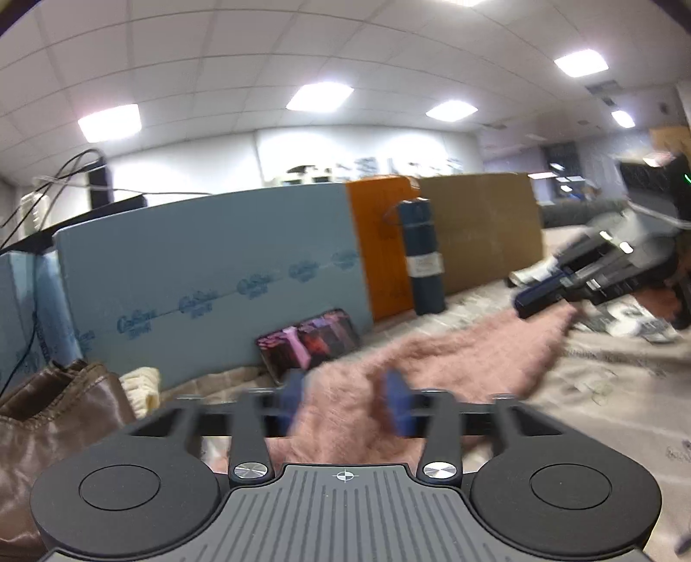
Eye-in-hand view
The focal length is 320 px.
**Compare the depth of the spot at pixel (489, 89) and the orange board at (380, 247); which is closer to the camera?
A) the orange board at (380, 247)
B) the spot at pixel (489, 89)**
A

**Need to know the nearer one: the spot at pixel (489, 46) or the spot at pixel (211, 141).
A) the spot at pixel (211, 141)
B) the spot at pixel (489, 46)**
B

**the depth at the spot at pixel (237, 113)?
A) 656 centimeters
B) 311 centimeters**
B

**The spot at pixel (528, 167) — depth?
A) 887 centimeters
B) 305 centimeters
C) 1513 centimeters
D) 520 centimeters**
D

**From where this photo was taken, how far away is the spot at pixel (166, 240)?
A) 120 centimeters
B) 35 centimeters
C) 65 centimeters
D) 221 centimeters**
B

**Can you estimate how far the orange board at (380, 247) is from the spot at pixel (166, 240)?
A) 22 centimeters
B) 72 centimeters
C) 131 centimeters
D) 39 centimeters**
D

